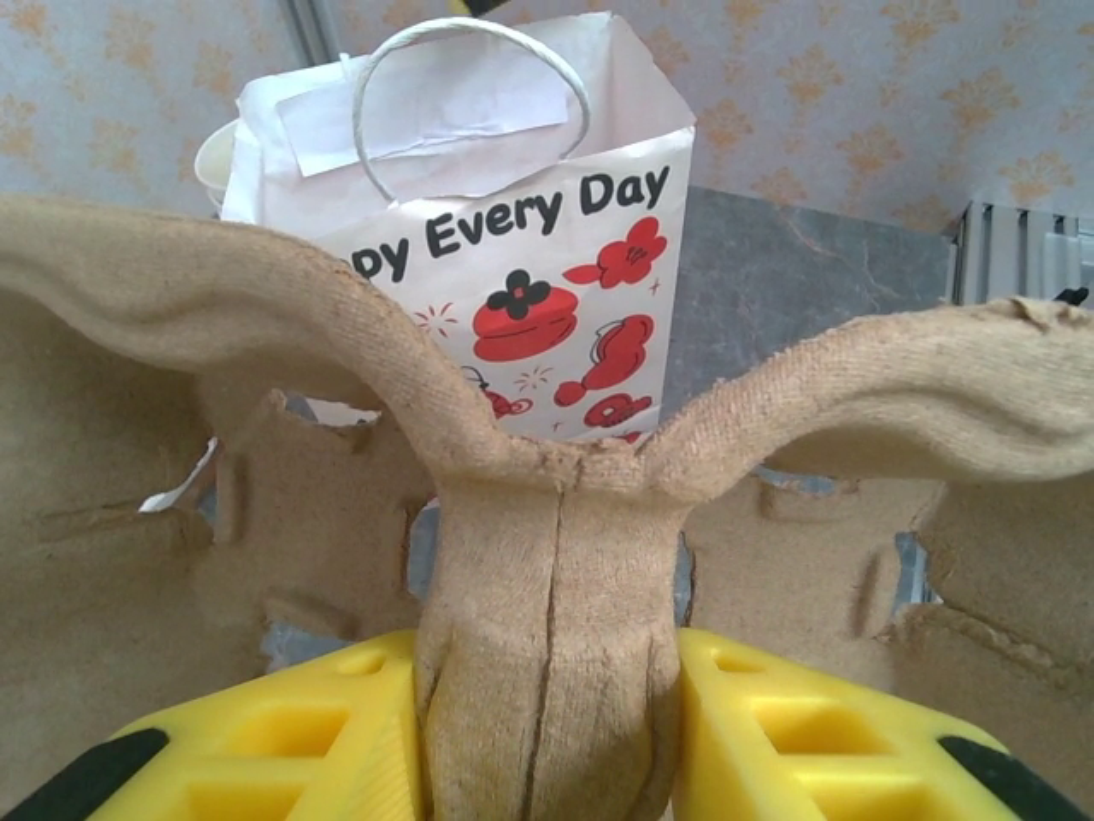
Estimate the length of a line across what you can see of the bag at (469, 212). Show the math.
Physical size ≈ 21.1 cm
Opposite edges: (229, 184), (679, 238)
Apparent size = sqrt((679 - 229)^2 + (238 - 184)^2) = 453 px
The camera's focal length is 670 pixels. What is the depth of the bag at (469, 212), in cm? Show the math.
Depth = focal length * physical size / apparent size = 670 * 21.1 / 453 = 31.2 cm
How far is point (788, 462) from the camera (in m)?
0.093
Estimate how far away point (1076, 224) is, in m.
0.606
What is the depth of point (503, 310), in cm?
32.5
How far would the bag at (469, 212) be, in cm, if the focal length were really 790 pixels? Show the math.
Depth = focal length * physical size / apparent size = 790 * 21.1 / 453 = 36.8 cm
